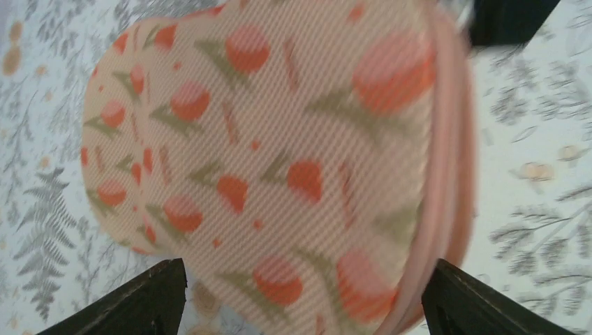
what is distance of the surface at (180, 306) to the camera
About 9.3 centimetres from the camera.
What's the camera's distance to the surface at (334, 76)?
Depth: 10.4 centimetres.
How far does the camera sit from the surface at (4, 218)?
Roughly 34.7 centimetres from the viewpoint.
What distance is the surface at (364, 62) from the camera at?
I'd estimate 9.4 centimetres.
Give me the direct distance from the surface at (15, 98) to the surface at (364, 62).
Estimated: 46.6 centimetres.
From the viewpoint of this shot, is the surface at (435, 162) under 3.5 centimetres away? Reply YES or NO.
NO
